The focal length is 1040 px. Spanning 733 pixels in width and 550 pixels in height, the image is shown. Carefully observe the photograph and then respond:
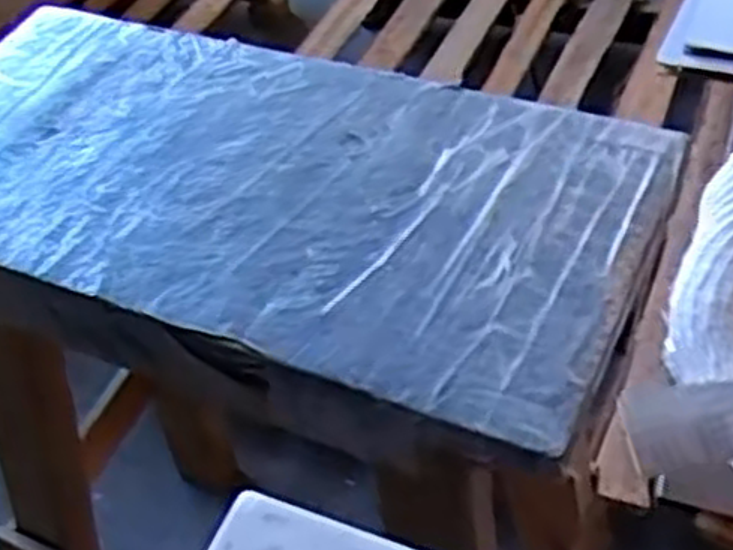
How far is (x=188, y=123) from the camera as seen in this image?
691mm

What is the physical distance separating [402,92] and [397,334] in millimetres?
210

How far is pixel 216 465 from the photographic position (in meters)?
1.310

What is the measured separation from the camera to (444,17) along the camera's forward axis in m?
1.657

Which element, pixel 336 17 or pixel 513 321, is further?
pixel 336 17

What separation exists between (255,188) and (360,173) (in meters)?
0.066

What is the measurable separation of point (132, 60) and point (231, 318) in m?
0.276

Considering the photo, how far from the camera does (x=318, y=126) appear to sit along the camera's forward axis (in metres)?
0.680

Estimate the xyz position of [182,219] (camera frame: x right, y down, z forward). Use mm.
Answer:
(-113, -34, 629)

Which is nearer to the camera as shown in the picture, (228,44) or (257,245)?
(257,245)

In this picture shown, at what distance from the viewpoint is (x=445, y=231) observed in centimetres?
60.7

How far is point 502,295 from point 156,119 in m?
0.280

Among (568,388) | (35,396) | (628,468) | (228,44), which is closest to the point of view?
(568,388)

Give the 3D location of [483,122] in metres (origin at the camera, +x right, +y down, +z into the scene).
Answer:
(0.074, -0.098, 0.665)

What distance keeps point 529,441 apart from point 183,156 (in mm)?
298

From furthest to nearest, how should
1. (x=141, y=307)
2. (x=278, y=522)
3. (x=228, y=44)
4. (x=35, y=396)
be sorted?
(x=35, y=396)
(x=228, y=44)
(x=141, y=307)
(x=278, y=522)

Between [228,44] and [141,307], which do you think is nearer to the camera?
[141,307]

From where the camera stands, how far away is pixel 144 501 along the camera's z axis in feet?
4.075

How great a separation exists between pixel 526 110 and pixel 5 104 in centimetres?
36.9

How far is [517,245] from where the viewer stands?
1.936ft

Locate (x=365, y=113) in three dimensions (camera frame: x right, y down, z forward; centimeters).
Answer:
(-0.1, -10.7, 68.5)

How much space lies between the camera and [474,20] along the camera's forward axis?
5.373 ft

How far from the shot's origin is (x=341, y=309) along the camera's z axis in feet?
1.863
